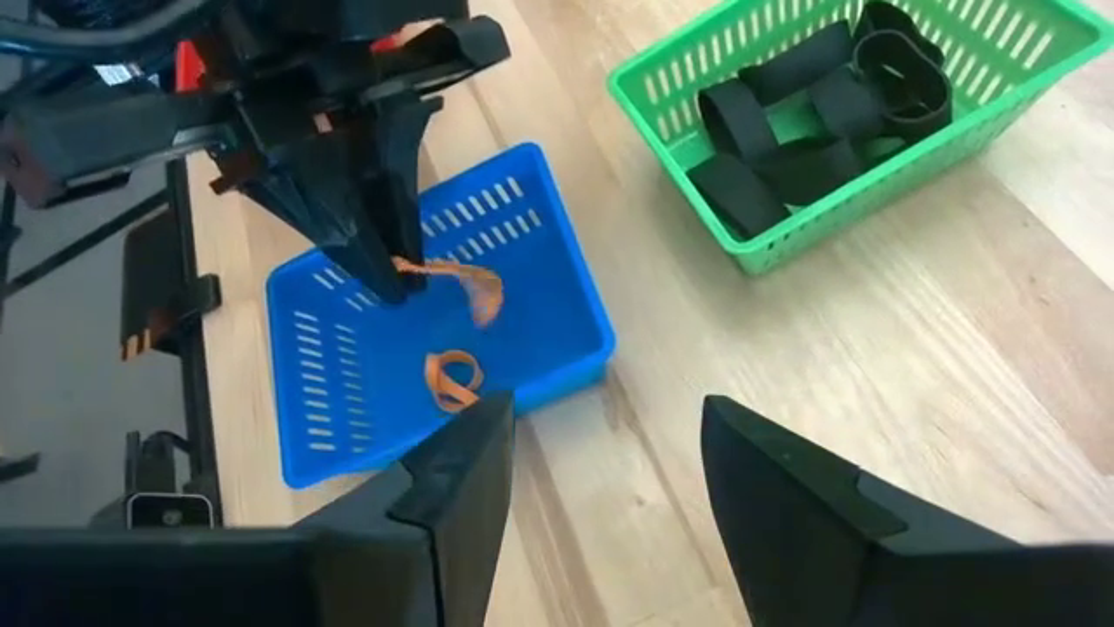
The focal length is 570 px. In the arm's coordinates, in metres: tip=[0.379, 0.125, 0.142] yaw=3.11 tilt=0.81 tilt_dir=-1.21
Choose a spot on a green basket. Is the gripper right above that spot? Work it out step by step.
Green basket: at (818, 107)
Going straight down, the gripper lands at: (715, 482)
Error right in the image: about 0.063 m
Error up in the image: about 0.155 m
Image right, in the arm's axes = (cos(yaw), sin(yaw)) = (cos(3.11), sin(3.11)) = (-1.000, 0.032)
Image up, in the arm's axes = (-sin(yaw), cos(yaw)) = (-0.032, -1.000)
Move = error right * image right + error up * image up = 0.063 * (-1.000, 0.032) + 0.155 * (-0.032, -1.000) = (-0.068, -0.153) m
New position = tip + move = (0.379, 0.125) + (-0.068, -0.153) = (0.311, -0.028) m
Length of the move = sqrt((-0.068)^2 + (-0.153)^2) = 0.167 m
Lined up (within 0.02 m)? 0.167 >= 0.02, so no
